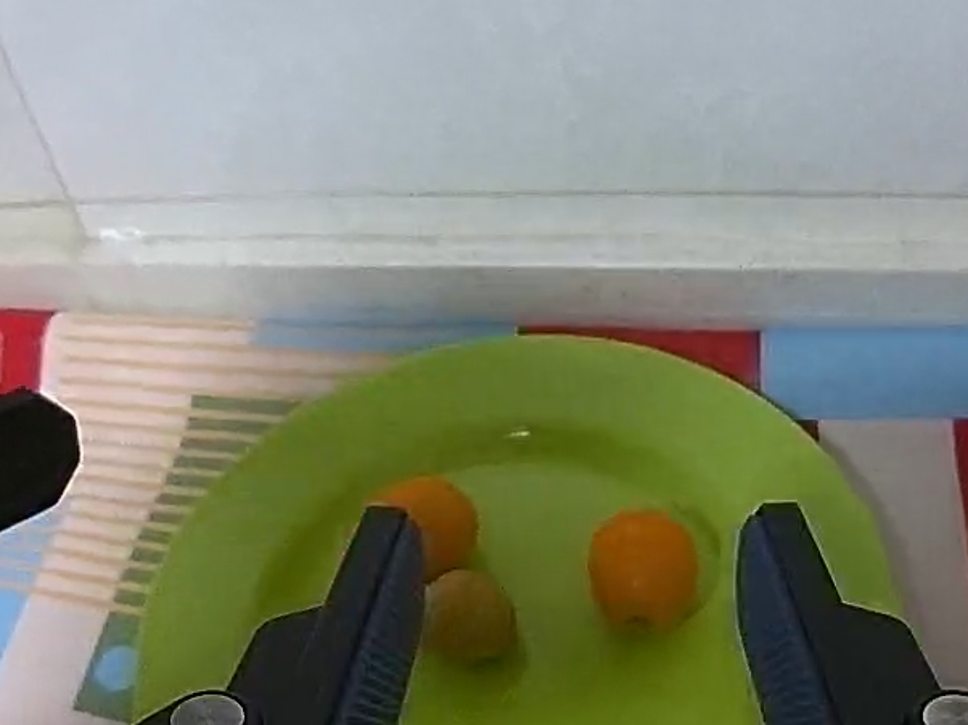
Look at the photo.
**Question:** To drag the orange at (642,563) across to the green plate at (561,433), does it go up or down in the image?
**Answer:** Up

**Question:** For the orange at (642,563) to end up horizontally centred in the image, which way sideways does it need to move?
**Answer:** Left

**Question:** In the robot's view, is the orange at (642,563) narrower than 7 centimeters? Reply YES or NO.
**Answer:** YES

